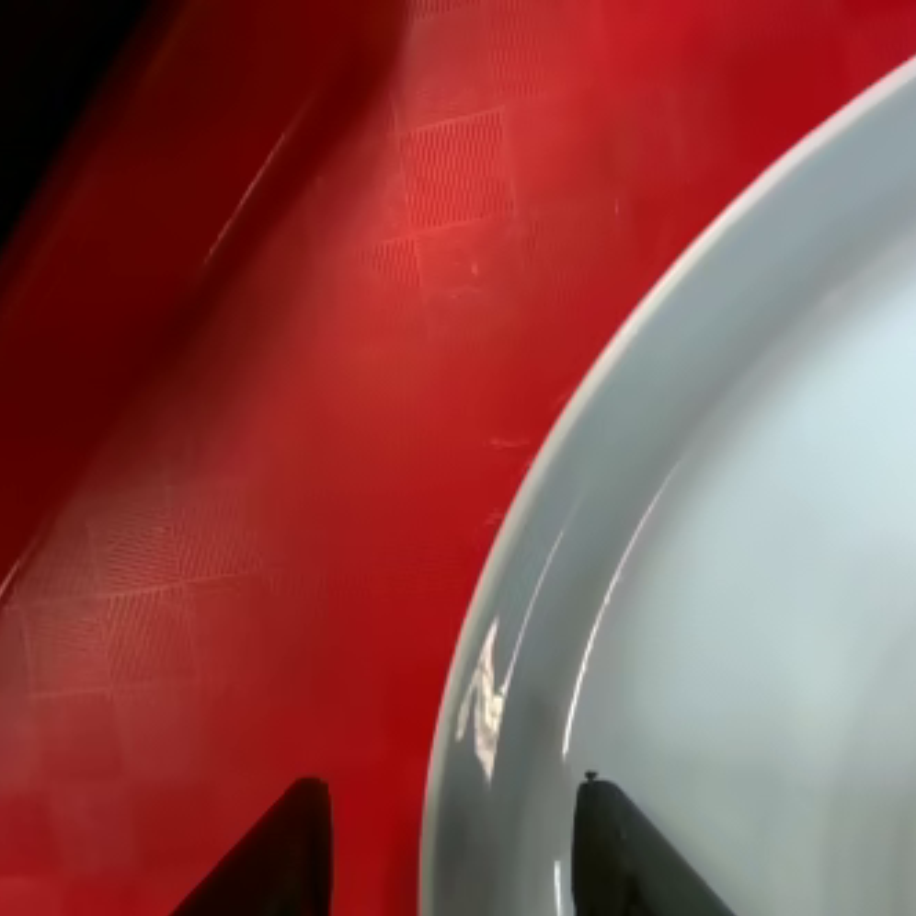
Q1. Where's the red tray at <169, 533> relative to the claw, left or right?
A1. left

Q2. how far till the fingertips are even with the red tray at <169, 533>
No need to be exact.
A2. 0.03 metres

